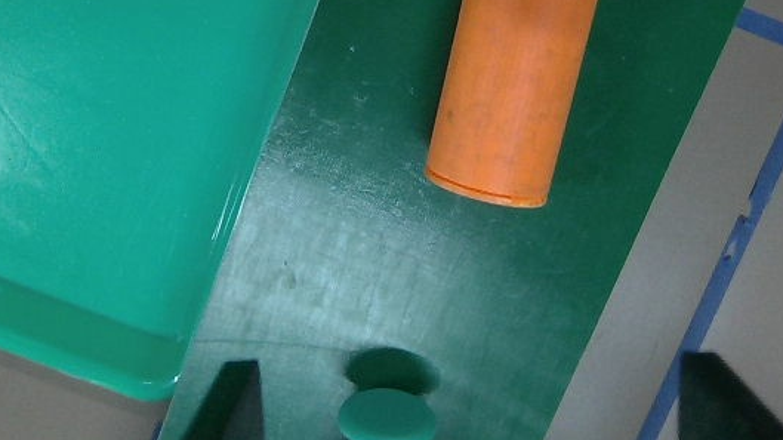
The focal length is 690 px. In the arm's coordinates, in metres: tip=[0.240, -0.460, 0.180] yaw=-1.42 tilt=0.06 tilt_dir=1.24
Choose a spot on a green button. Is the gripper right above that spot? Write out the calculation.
Green button: pixel (384, 420)
Going straight down, the gripper lands at: (460, 244)
Offset right in the picture ≈ -0.030 m
Offset up in the picture ≈ -0.067 m
Picture right, in the arm's axes = (cos(yaw), sin(yaw)) = (cos(-1.42), sin(-1.42)) = (0.150, -0.989)
Picture up, in the arm's axes = (-sin(yaw), cos(yaw)) = (0.989, 0.150)
Move = offset right × picture right + offset up × picture up = -0.030 × (0.150, -0.989) + (-0.067) × (0.989, 0.150) = (-0.071, 0.020) m
Target = tip + move = (0.240, -0.460) + (-0.071, 0.020) = (0.169, -0.440) m
Length of the move = √((-0.071)² + 0.020²) = 0.074 m
Lined up (within 0.02 m)? 0.074 ≥ 0.02, so no
